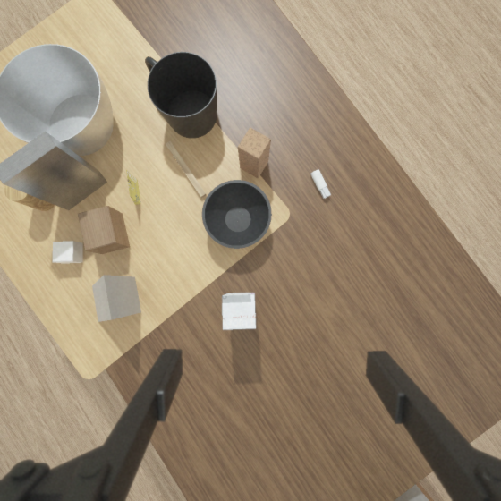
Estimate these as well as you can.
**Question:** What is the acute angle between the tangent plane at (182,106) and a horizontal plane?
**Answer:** about 0°

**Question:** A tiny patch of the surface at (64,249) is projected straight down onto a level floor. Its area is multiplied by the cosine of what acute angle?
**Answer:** about 0°

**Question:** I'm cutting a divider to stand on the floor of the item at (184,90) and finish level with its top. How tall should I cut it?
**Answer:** about 81 mm

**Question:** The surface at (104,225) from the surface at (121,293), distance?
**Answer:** about 103 mm

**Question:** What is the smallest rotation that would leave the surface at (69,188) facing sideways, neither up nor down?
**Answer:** about 0°

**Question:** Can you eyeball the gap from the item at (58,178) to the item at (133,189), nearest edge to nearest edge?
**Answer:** about 39 mm

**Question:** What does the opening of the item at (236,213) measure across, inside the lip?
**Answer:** about 95 mm

